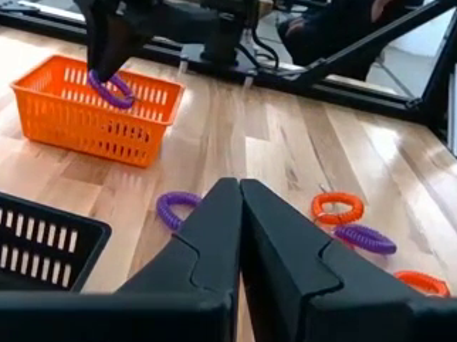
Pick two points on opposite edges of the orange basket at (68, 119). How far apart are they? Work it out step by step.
Physical size: about 14.2 cm
Edges: (15, 89), (167, 127)
Size in the image = sqrt((167 - 15)^2 + (127 - 89)^2) = 157 px
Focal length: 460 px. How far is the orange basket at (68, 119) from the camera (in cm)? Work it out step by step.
Distance = focal length * physical size / size in the image = 460 * 14.2 / 157 = 41.6 cm
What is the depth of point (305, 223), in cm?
8.1
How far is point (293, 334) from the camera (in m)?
0.07
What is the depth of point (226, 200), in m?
0.09
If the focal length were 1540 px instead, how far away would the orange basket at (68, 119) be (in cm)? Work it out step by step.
Distance = focal length * physical size / size in the image = 1540 * 14.2 / 157 = 139.3 cm
